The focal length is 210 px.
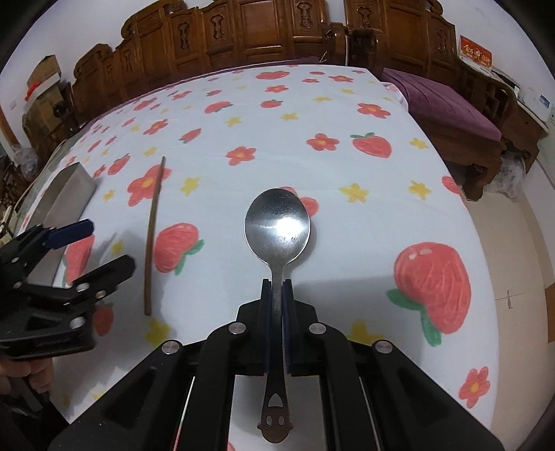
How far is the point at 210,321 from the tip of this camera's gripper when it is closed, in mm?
52

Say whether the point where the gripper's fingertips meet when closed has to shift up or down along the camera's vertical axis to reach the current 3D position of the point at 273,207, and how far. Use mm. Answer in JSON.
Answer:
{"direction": "up", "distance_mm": 54}

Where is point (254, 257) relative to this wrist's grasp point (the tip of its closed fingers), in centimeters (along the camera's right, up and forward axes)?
(-1.7, 1.9, 2.9)

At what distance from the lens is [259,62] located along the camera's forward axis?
0.881 meters

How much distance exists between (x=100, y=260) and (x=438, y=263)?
0.326 metres

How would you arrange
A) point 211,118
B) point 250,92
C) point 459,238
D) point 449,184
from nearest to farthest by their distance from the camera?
point 459,238 → point 449,184 → point 211,118 → point 250,92

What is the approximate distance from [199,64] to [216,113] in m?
1.050

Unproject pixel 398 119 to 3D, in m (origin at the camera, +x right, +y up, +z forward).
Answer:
(0.185, 0.174, 0.252)

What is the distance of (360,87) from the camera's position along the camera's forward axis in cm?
32.7

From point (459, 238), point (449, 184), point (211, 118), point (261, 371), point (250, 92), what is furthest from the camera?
point (250, 92)

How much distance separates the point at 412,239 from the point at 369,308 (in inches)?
2.78

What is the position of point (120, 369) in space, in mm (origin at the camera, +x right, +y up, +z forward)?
(-129, -112, 113)

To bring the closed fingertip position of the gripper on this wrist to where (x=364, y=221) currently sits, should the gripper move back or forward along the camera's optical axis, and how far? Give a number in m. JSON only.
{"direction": "forward", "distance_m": 0.035}

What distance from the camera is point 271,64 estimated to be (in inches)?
32.36

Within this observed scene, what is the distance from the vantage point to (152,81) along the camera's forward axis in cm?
96.1

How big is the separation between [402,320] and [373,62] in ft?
2.373

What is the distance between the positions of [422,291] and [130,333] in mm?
230

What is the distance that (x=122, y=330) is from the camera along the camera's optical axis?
13.2 centimetres

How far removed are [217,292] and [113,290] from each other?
3.01 inches

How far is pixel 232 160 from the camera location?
224mm

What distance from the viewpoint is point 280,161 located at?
21.3 cm

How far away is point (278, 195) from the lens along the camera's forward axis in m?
0.143

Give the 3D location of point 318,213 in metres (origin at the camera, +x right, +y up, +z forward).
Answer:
(0.035, 0.017, 0.173)

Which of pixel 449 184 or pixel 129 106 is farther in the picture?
pixel 129 106

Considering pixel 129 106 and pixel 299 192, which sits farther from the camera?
pixel 129 106

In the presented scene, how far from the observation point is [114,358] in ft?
0.388

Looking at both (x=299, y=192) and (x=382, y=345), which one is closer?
(x=382, y=345)
